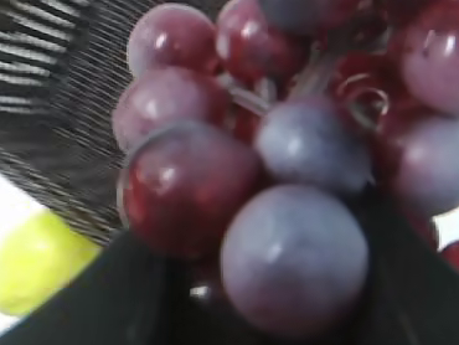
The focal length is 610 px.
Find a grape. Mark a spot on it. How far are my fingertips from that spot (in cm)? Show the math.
Where the fingertips would meet: at (264, 214), depth: about 12.1 cm
Grape: at (294, 251), depth: about 7.6 cm
Ahead = object depth - fingertip depth = 7.6 - 12.1 = -4.5 cm
Right of the fingertips: about 0.4 cm
Down from the fingertips: about -0.5 cm
Straight-line distance = sqrt(ahead^2 + right^2 + down^2) = sqrt((-4.5)^2 + 0.4^2 + (-0.5)^2) = 4.5 cm
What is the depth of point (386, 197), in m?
0.10
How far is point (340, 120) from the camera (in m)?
0.10
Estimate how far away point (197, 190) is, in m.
0.08
